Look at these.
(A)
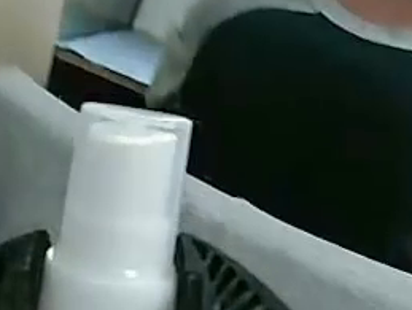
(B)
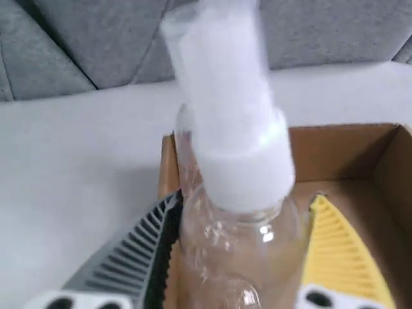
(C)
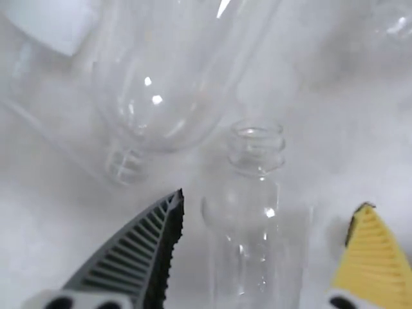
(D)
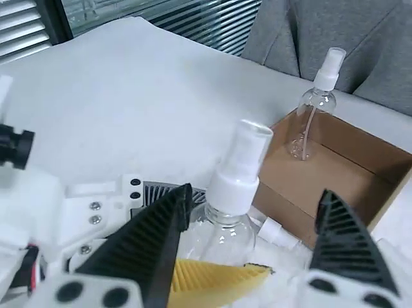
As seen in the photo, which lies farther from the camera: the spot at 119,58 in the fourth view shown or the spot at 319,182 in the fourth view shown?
Farther: the spot at 119,58 in the fourth view shown
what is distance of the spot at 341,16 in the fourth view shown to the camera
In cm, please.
Depth: 45.1cm.
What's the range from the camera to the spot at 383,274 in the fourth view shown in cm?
7.8cm, roughly.
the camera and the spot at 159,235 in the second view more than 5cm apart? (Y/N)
Y.
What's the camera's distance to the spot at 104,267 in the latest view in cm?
It's about 8.4cm away.
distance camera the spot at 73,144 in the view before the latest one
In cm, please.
The camera is 11.7cm from the spot at 73,144 in the view before the latest one.
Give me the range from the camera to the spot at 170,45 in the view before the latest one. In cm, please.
Roughly 9.6cm.
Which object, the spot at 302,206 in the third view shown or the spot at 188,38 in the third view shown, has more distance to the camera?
It's the spot at 302,206 in the third view shown.
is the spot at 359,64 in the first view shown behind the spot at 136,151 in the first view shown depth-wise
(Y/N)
Y.
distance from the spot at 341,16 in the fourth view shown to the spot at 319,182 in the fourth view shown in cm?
roughly 26.8cm
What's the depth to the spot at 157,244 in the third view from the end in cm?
Estimated at 9.2cm.
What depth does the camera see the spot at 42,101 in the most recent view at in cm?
50.9cm from the camera.
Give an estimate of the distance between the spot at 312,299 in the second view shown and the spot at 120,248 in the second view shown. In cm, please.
approx 5.5cm
